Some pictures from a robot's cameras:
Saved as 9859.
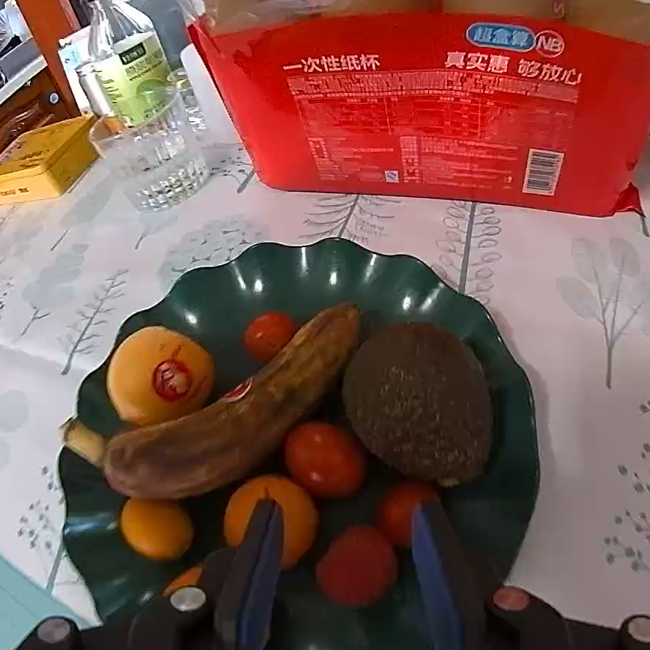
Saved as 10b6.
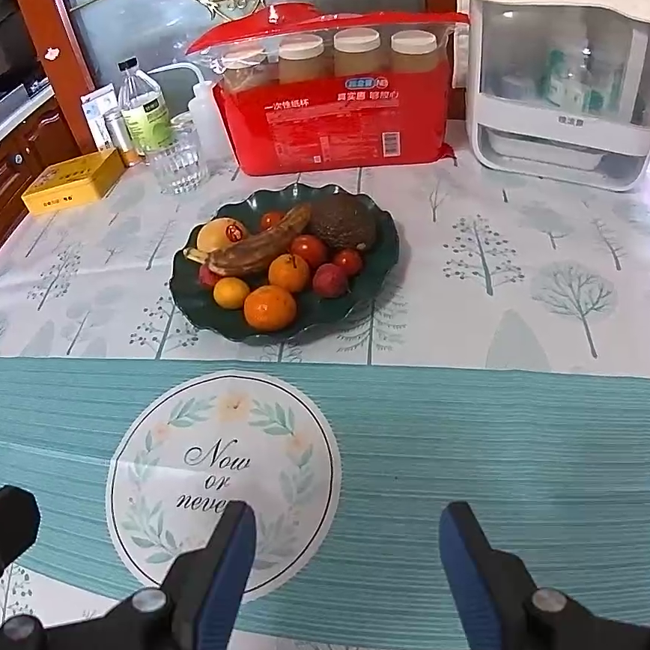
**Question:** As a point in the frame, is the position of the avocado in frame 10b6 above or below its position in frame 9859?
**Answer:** above

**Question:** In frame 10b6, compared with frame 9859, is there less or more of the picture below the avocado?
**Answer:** more

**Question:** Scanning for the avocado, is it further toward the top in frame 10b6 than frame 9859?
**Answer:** yes

